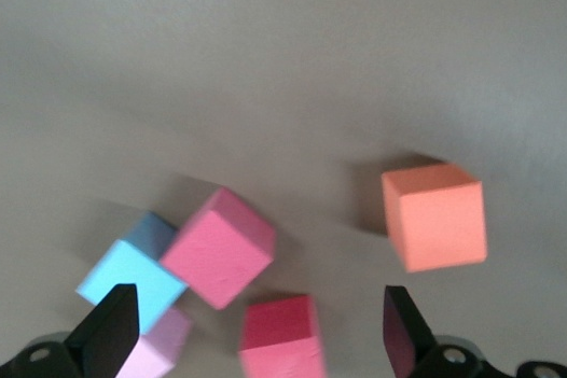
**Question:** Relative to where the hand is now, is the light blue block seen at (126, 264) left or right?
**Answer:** With respect to the fingers, the light blue block seen at (126, 264) is located on the left.

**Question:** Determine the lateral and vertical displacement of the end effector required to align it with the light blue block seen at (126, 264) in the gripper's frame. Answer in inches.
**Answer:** To line the gripper up with the light blue block seen at (126, 264) in its own frame, it should move 4.3 in left and 1.4 in down.

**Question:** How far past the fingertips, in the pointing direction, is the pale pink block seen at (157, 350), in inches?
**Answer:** The axial distance from the jaws to the pale pink block seen at (157, 350) is 6.4 in.

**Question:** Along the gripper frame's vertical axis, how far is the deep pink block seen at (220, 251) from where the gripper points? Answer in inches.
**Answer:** In the gripper's own frame, the vertical correction needed to align with the deep pink block seen at (220, 251) is 1.0 in down.

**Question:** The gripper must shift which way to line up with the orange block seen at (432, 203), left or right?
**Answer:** Relative to the gripper, the orange block seen at (432, 203) is on the right.

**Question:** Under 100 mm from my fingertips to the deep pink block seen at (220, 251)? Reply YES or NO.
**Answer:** NO.

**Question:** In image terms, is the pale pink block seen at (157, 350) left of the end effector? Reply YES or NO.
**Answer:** YES.

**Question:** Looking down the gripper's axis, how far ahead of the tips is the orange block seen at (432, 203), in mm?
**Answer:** Ignoring sideways offset, the orange block seen at (432, 203) is ahead of the fingertips along the approach axis by 139 mm.

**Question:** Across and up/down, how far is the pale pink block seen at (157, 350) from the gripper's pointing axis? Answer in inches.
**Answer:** The sideways and vertical offset from the gripper's axis to the pale pink block seen at (157, 350) is 3.7 in left and 4.5 in down.

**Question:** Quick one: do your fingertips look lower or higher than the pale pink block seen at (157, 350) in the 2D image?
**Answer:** In the 2D image, the fingertips appear higher than the pale pink block seen at (157, 350).

